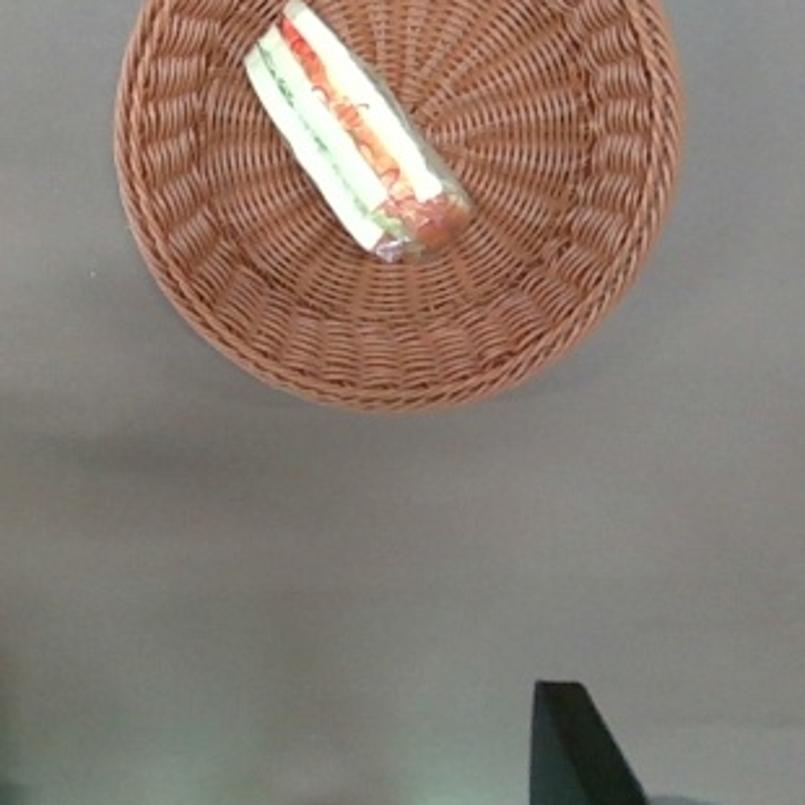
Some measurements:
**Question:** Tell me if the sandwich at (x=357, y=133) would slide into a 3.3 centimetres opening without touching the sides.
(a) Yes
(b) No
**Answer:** b

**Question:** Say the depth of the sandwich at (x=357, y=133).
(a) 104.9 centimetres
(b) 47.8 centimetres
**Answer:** b

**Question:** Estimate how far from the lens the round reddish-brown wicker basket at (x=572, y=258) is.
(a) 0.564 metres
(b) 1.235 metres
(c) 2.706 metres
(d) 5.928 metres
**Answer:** a

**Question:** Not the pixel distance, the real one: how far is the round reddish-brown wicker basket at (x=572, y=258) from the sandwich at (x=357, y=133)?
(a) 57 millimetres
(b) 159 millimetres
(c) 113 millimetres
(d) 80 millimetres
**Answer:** b

